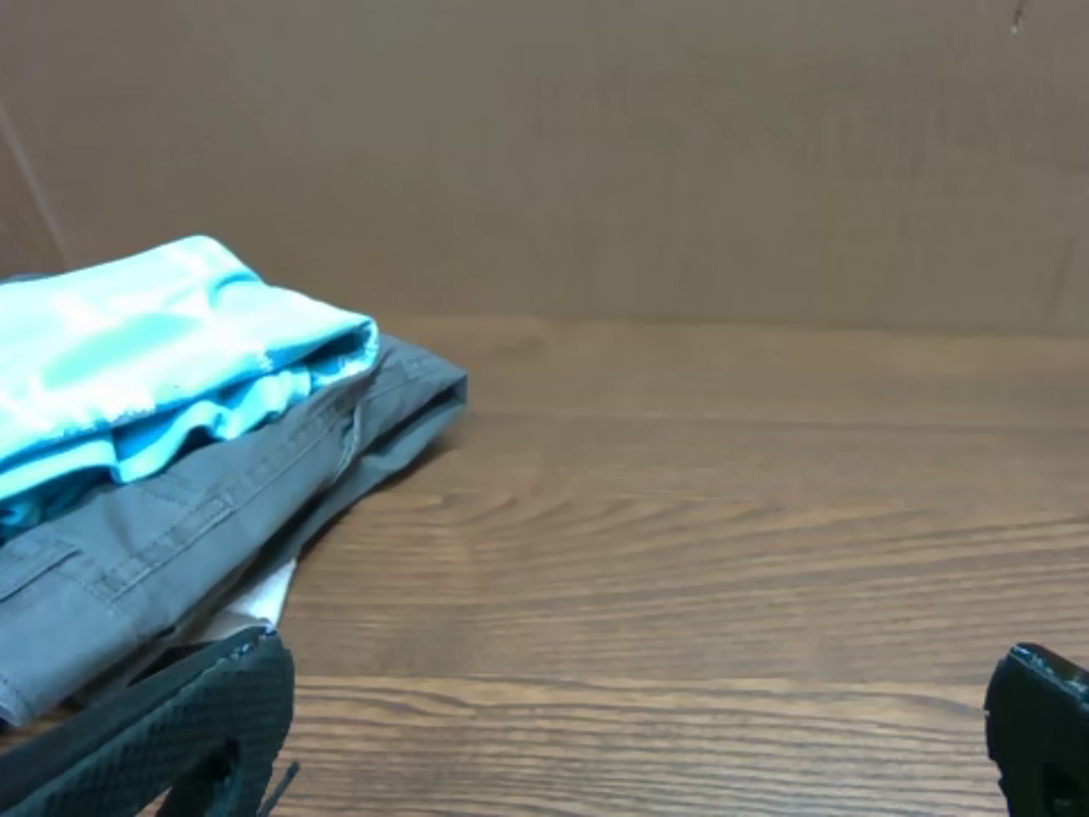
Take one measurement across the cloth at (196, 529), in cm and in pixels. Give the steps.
Real size ≈ 5.5 cm
Opposite edges: (166, 473), (231, 593)
Size in the image = √((231 − 166)² + (593 − 473)²) = 136 px
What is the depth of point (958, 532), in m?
0.39
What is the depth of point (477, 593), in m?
0.34
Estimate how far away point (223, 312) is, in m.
0.38
